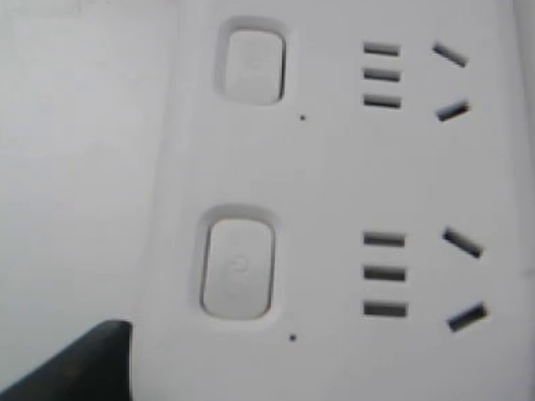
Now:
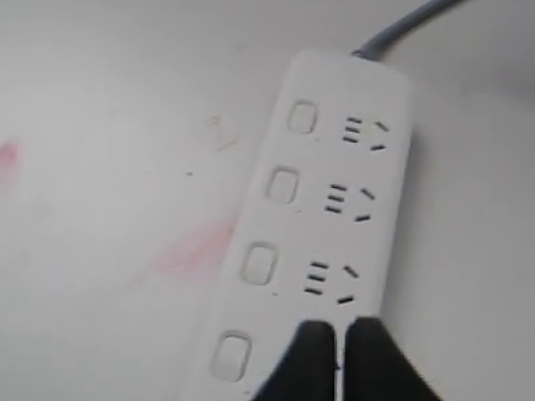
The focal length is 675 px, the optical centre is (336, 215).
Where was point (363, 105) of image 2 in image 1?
out of view
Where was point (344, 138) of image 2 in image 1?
out of view
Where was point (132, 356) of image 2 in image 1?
[98, 111]
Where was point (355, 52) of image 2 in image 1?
out of view
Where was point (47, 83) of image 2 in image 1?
out of view
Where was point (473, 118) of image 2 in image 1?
out of view
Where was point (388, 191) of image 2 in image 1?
out of view
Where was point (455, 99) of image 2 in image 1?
out of view
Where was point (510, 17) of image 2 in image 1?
out of view
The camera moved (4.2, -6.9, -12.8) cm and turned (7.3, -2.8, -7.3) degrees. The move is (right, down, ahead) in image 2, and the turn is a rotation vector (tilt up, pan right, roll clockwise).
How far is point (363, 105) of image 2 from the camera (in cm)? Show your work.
Match in image 1: out of view, so can't triangulate
Depth by eye ≈ 33.6 cm
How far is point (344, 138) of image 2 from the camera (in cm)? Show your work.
Match in image 1: out of view, so can't triangulate
Depth by eye ≈ 32.3 cm
